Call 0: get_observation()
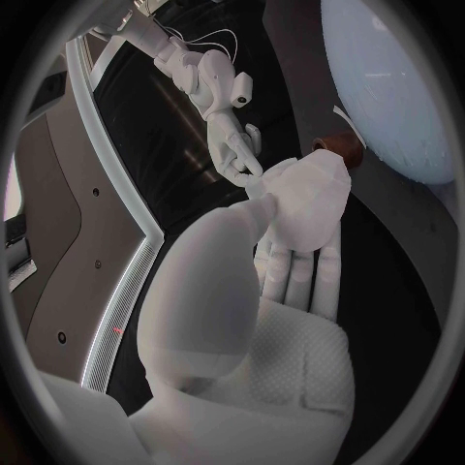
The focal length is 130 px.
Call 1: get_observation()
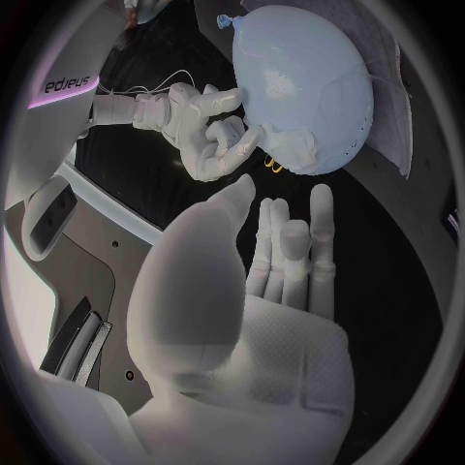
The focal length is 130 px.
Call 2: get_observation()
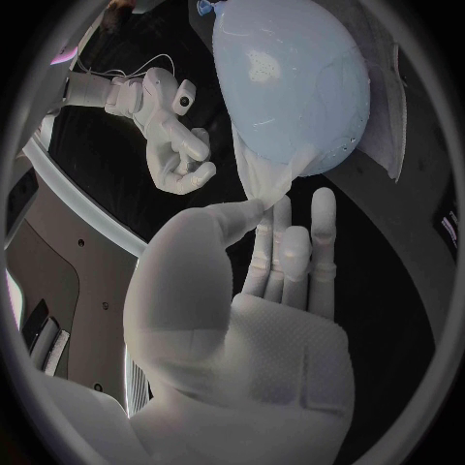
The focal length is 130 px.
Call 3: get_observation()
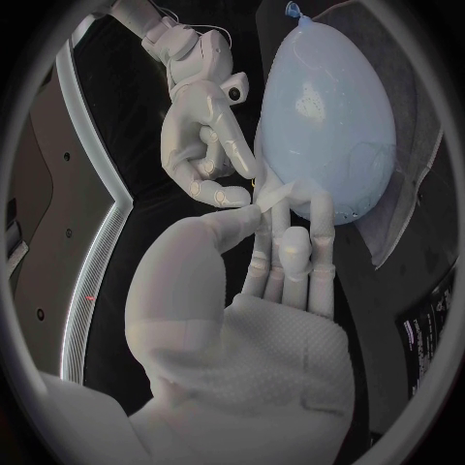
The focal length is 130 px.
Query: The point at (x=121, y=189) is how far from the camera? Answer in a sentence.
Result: Looking through the camera, the point at (x=121, y=189) is about 43.0 inches away.
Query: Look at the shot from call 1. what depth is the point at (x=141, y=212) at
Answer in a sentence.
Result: By my estimate, the point at (x=141, y=212) is 52.9 inches from the camera.
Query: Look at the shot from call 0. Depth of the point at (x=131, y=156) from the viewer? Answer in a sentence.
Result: From the lens, the point at (x=131, y=156) is about 40.9 inches away.
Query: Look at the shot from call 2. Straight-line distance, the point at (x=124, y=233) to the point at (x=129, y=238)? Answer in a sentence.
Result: The segment joining the point at (x=124, y=233) and the point at (x=129, y=238) has a length of 3.1 inches.
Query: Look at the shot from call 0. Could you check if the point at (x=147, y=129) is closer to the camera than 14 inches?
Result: no
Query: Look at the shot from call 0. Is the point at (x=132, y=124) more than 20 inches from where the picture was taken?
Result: yes
